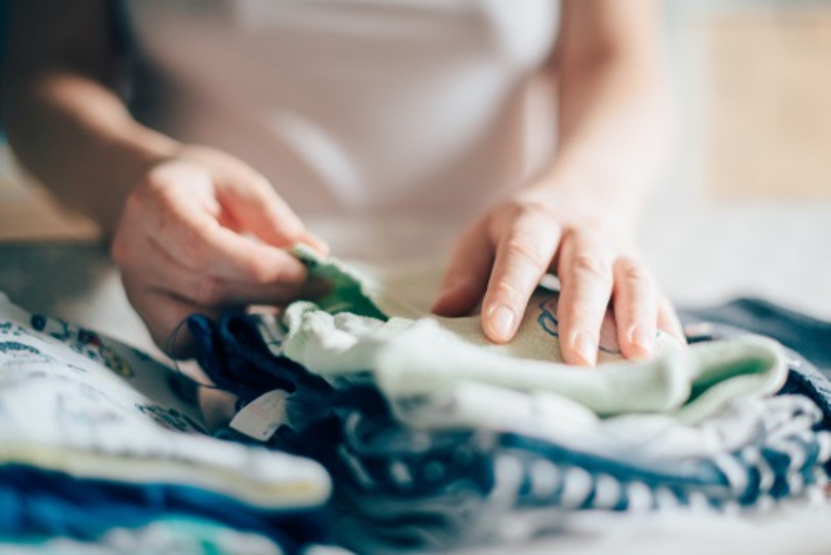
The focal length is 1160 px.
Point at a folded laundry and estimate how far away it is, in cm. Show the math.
Position in the image: (514, 361)
Opposite edges: (275, 331), (778, 386)
Size in pixels = √((778 - 275)² + (386 - 331)²) = 506 px
True size ≈ 19.7 cm
Depth = focal length × true size / size in pixels = 1160 × 19.7 / 506 = 45.2 cm
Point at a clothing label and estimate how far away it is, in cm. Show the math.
Position in the image: (263, 416)
Opposite edges: (240, 432), (290, 394)
Size in pixels = √((290 - 240)² + (432 - 394)²) = 63 px
True size ≈ 2.7 cm
Depth = focal length × true size / size in pixels = 1160 × 2.7 / 63 = 49.7 cm
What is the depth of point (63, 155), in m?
0.720
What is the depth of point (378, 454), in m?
0.432
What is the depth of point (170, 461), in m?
0.412
